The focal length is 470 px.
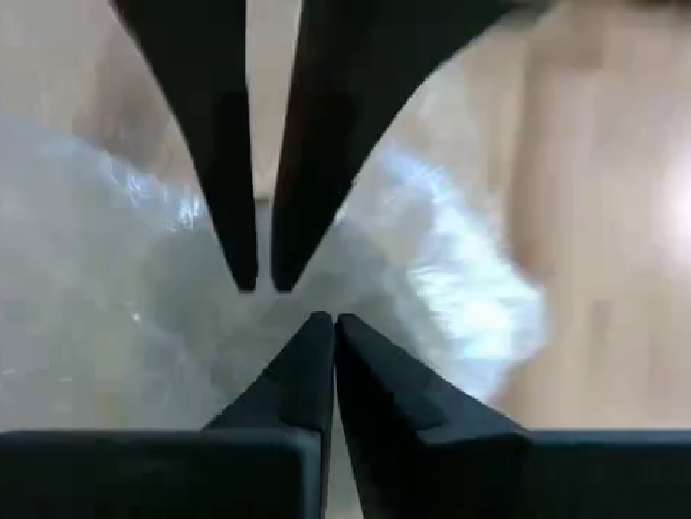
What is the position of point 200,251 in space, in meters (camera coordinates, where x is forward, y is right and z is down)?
(0.217, -0.069, -0.004)

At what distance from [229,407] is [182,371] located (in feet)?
0.530

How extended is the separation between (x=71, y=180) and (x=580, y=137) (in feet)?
0.846

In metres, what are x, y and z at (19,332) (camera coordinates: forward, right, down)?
(0.184, -0.139, 0.031)

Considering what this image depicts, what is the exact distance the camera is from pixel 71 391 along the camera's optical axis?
0.185 m

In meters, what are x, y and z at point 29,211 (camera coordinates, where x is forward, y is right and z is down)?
(0.195, -0.141, -0.022)

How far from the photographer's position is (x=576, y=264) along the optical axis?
24.3cm

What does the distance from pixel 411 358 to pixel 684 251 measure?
9.45 inches

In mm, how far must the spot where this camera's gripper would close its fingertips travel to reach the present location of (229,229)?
41

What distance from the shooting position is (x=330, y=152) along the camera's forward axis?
0.252 feet

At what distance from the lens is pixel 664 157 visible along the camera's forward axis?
0.876 feet

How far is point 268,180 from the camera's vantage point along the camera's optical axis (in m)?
0.215

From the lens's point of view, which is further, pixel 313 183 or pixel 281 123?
pixel 281 123

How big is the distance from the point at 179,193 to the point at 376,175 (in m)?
0.095

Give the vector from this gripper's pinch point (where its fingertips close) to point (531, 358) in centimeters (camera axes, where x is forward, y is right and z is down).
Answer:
(11.8, 8.7, 2.8)

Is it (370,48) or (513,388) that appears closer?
(370,48)

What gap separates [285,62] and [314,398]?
205mm

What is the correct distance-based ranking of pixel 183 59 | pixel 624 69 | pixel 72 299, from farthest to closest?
pixel 624 69
pixel 72 299
pixel 183 59

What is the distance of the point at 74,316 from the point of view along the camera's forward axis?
19.1 cm

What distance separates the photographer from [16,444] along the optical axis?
3.2 centimetres

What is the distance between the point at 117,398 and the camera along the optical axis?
0.638 feet

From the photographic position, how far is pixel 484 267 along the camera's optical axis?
235mm

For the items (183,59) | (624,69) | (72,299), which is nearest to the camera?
(183,59)

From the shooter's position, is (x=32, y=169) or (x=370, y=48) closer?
(x=370, y=48)

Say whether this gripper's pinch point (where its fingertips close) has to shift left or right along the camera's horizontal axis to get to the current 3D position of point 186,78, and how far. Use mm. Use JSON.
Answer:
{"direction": "left", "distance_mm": 23}

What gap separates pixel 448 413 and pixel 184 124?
56mm

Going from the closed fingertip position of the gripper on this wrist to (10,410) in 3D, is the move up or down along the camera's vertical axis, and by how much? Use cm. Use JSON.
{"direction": "down", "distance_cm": 4.3}
